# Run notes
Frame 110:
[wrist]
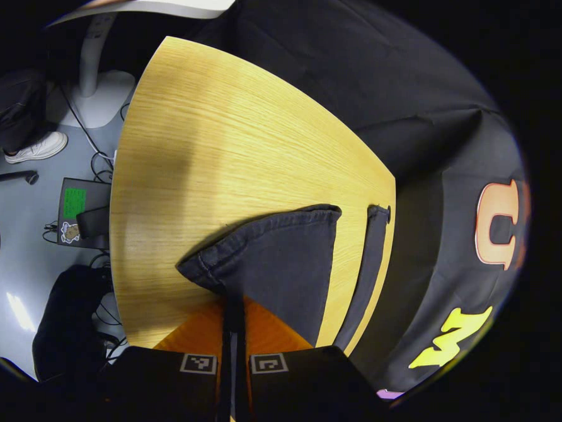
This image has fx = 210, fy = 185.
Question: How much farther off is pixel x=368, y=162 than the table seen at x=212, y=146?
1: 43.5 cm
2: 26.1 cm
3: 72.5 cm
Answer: 2

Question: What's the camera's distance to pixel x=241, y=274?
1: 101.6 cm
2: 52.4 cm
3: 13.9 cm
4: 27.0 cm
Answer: 3

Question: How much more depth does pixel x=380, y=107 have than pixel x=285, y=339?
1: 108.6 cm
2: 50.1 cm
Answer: 2

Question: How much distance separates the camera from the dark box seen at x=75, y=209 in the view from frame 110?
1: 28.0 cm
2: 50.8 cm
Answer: 1

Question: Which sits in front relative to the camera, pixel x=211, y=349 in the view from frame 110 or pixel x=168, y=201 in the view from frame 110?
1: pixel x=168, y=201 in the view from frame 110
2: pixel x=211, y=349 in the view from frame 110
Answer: 2

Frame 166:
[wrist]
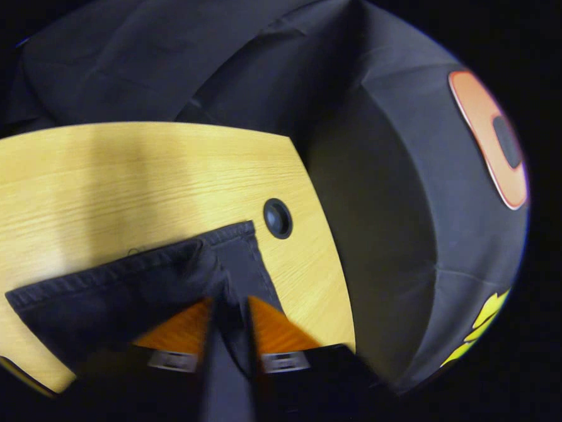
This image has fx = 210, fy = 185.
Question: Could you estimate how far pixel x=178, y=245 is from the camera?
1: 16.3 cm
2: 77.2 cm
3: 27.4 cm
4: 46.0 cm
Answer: 1

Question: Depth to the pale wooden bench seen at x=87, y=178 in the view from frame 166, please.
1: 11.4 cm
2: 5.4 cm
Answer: 1

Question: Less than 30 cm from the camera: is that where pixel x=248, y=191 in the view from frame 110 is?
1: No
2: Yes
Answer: 2

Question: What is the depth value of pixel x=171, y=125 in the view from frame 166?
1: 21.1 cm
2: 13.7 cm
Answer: 1

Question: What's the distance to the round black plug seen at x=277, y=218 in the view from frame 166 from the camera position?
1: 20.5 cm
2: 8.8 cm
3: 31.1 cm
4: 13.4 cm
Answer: 3

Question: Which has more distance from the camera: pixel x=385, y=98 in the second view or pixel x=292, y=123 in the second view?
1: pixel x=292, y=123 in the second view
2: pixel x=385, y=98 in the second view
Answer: 1

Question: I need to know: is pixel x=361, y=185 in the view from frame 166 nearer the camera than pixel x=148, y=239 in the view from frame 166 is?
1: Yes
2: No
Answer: 2

